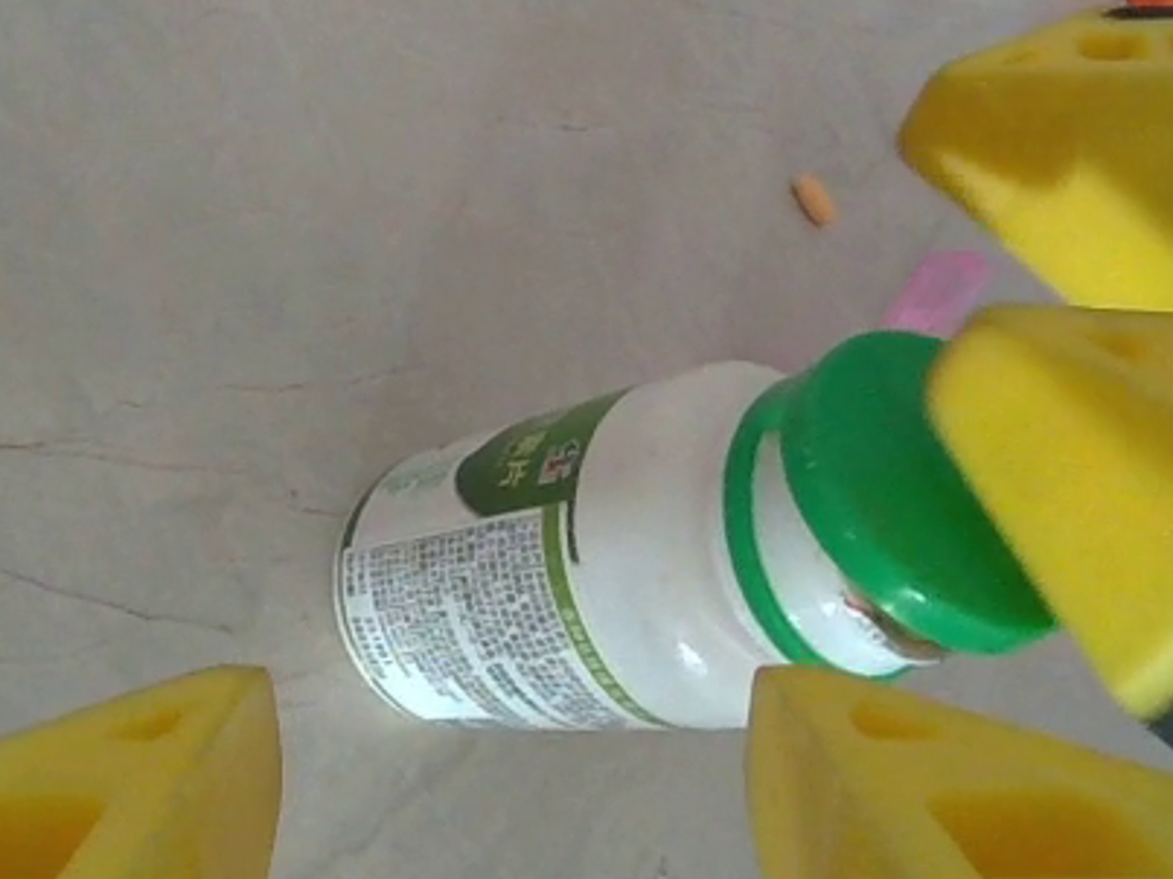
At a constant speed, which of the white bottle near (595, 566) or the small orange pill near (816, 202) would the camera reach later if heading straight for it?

the small orange pill

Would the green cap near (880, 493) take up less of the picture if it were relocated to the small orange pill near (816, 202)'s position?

yes

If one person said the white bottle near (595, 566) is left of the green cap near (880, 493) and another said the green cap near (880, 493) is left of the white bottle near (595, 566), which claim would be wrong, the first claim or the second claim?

the second claim

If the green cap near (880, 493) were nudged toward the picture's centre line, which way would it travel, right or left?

left

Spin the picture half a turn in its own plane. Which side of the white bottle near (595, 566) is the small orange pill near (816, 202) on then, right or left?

left

